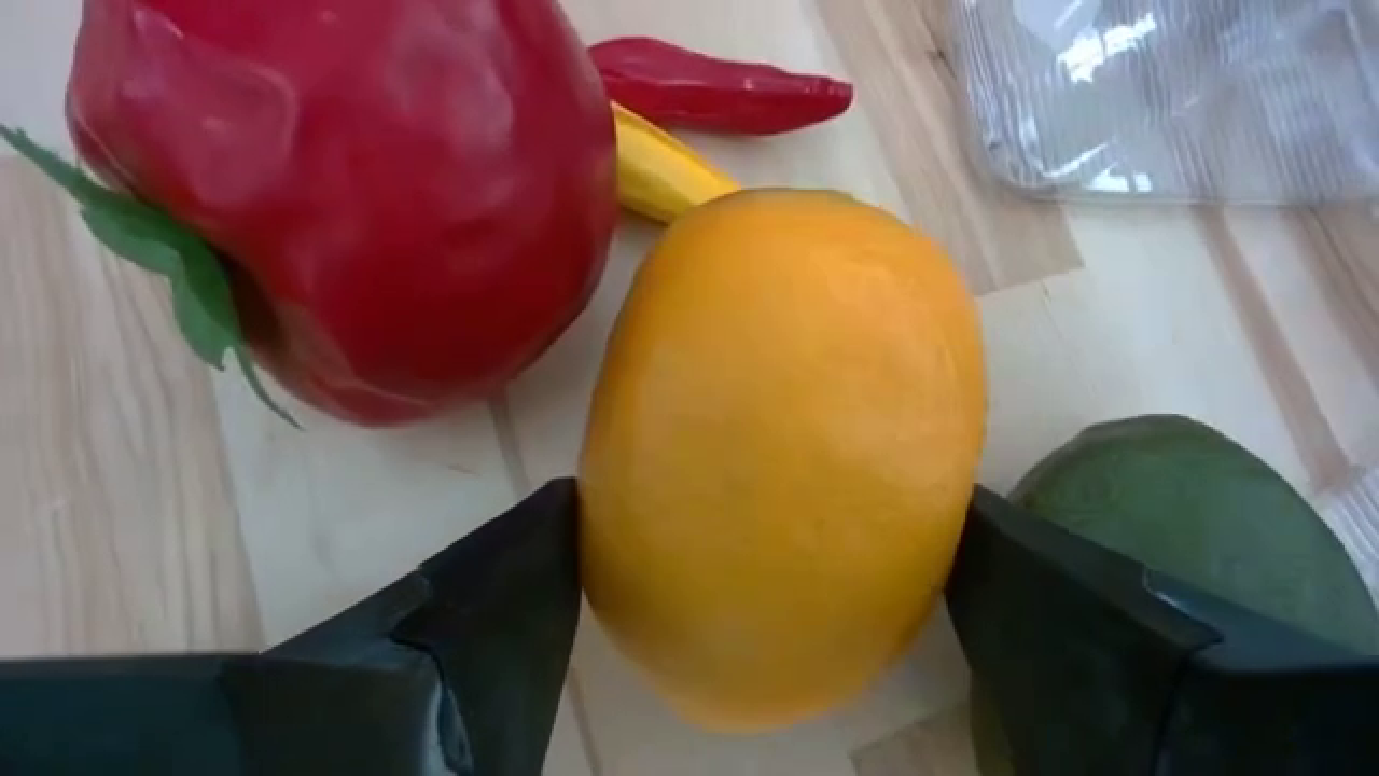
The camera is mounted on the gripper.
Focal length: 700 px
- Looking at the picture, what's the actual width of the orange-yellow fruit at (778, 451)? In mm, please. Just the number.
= 50
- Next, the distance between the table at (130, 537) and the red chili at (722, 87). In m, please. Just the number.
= 0.132
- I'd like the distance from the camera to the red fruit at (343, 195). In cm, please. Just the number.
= 7.4
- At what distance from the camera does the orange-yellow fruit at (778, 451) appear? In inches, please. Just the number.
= 3.2
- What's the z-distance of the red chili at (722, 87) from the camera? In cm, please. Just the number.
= 13.9
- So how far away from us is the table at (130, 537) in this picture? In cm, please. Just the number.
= 11.3
